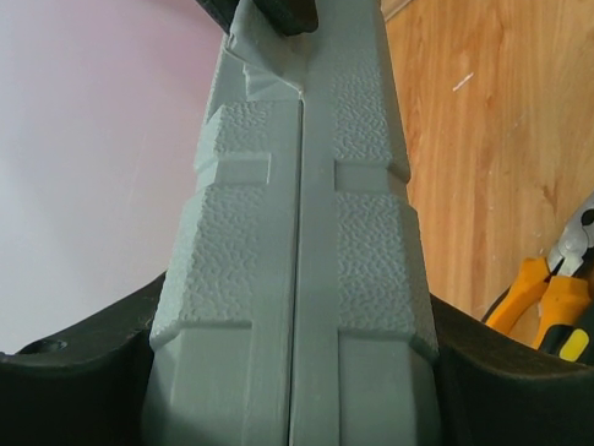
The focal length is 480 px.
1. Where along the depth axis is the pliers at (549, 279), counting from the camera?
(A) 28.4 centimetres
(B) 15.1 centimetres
(A)
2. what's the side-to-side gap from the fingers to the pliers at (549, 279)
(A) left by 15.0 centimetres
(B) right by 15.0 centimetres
(B)
